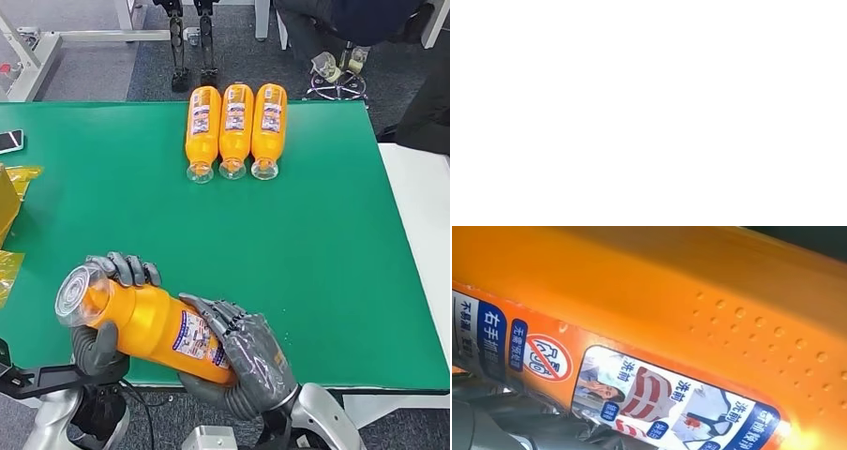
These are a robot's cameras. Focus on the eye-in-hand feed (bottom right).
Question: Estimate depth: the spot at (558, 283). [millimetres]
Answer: 88 mm or so.

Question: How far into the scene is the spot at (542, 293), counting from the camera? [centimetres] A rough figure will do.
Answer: 9 cm.

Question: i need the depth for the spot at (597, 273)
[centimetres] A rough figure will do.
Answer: 9 cm.

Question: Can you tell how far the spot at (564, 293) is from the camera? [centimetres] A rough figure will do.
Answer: Depth: 9 cm.

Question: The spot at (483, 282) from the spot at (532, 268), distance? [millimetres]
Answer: Around 14 mm.

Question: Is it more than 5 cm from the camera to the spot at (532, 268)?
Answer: Yes.

